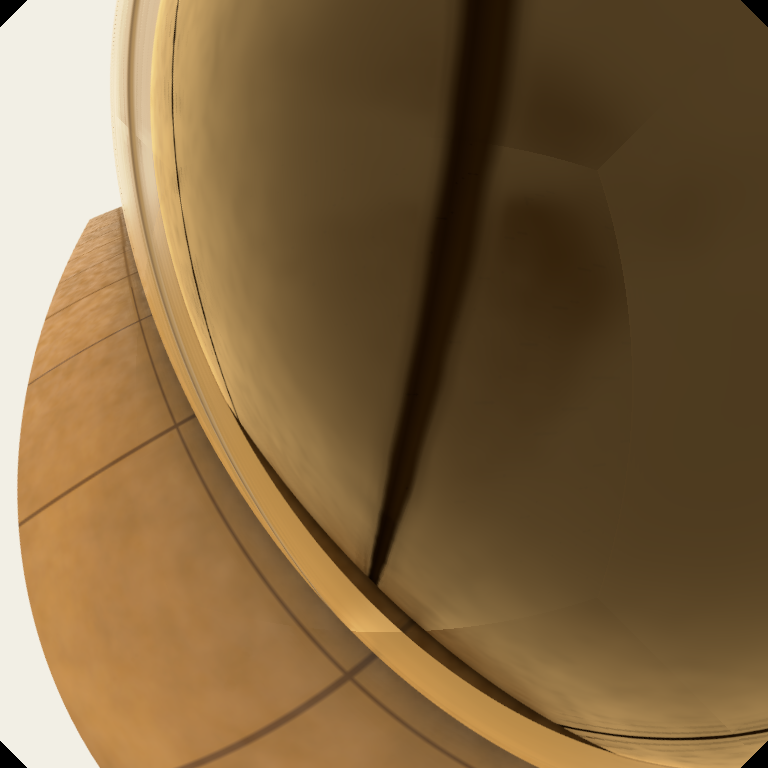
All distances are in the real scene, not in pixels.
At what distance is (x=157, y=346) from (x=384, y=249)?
73.0cm

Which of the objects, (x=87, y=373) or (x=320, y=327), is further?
(x=87, y=373)

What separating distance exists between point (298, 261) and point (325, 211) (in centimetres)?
3.2

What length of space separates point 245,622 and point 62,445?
1.620ft

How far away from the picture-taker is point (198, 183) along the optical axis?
17.7 cm

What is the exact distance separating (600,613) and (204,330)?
47.3 centimetres

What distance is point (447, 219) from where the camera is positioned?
65 mm

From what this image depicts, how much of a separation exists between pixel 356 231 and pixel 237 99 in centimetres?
11.1

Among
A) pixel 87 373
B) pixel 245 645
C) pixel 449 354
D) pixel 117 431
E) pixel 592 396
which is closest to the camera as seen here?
pixel 592 396

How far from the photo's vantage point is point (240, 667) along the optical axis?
8.72 inches

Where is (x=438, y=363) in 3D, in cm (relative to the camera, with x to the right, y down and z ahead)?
(1.6, -0.6, 8.9)

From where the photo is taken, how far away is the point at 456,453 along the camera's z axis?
0.334 feet

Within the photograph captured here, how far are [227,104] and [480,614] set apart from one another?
323mm

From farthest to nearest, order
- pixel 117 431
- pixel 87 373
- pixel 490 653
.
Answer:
pixel 87 373 > pixel 117 431 > pixel 490 653

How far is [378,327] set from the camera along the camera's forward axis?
10.2 centimetres

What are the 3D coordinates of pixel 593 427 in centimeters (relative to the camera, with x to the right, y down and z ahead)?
(4.7, 1.0, 6.0)

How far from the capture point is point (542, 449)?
0.243 feet

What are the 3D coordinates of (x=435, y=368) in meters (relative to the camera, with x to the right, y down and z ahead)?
(0.015, -0.005, 0.091)

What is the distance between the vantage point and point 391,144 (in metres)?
0.063

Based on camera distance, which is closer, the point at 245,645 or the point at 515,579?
the point at 515,579

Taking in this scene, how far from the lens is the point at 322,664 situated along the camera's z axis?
0.242 meters

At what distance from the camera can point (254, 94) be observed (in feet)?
0.286
